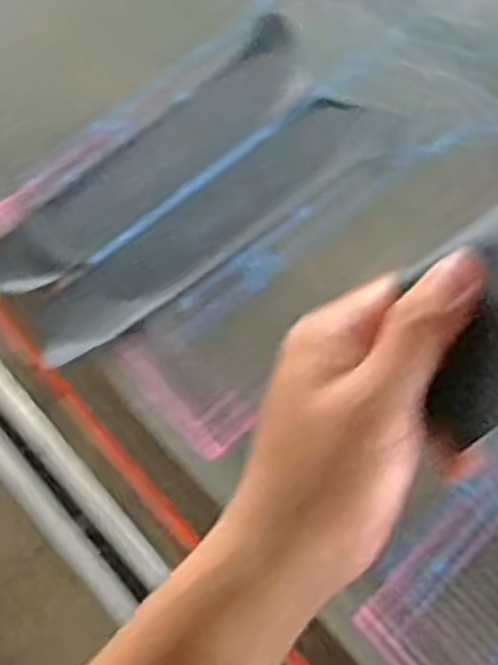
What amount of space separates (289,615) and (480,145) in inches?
26.07

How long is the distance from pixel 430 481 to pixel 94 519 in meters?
0.288

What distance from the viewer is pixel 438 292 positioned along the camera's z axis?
0.315 m

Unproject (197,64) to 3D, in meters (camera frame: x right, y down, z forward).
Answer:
(-0.054, -0.280, 0.879)

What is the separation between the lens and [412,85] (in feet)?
2.983

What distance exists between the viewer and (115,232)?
819mm

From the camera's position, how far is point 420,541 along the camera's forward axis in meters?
0.755

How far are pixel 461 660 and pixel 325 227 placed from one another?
14.98 inches

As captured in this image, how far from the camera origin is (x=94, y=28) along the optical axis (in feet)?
3.155

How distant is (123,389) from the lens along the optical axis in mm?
772

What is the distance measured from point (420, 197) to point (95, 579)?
460 millimetres

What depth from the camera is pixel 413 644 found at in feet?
2.396

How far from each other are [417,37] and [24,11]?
44.2 cm

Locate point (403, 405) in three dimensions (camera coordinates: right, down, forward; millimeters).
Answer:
(54, 25, 311)

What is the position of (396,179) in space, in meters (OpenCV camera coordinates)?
(0.146, -0.153, 0.854)

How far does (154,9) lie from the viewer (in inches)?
38.24

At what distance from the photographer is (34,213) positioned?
0.828 metres
